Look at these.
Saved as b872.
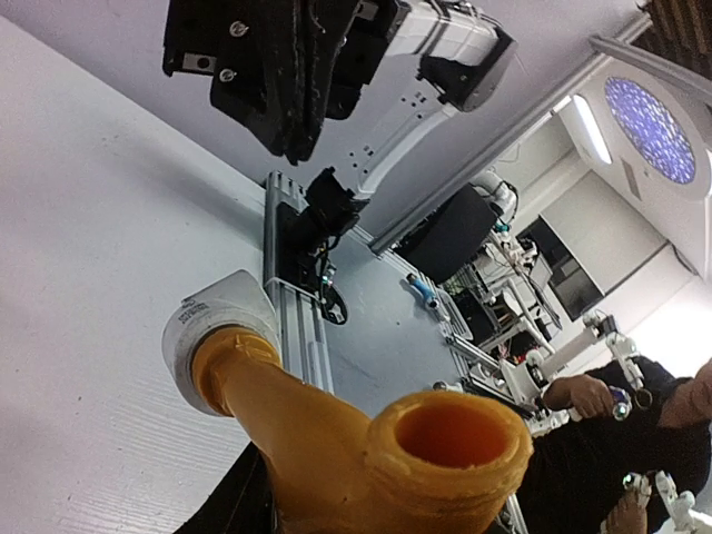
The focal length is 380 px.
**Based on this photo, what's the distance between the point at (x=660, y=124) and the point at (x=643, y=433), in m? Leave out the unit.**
2.70

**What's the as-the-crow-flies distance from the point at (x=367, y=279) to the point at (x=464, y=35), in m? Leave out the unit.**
0.52

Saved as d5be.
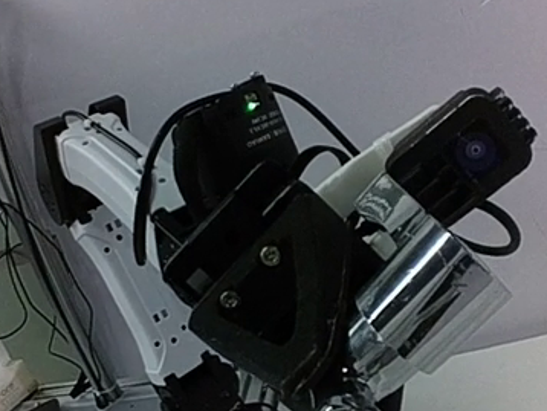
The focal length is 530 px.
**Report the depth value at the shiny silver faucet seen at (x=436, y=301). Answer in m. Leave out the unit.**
0.11

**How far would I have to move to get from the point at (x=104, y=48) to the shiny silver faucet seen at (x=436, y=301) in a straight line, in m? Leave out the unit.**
0.64

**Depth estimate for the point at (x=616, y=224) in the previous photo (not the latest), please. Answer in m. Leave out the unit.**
4.30

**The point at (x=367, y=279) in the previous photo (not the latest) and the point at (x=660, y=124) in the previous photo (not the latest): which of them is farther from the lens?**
point at (x=660, y=124) in the previous photo (not the latest)

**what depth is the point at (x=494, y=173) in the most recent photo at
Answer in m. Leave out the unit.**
0.18

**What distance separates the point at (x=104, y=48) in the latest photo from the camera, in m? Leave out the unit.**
0.65

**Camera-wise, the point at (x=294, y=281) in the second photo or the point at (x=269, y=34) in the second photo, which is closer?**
point at (x=294, y=281) in the second photo

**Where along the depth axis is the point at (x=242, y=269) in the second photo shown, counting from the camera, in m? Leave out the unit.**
0.18

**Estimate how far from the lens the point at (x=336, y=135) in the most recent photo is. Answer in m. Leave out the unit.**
0.63

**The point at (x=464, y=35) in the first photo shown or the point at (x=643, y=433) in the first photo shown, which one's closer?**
point at (x=464, y=35) in the first photo shown

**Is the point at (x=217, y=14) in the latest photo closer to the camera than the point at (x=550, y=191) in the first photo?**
yes

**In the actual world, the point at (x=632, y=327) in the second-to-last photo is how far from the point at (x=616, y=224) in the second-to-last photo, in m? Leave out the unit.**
1.51

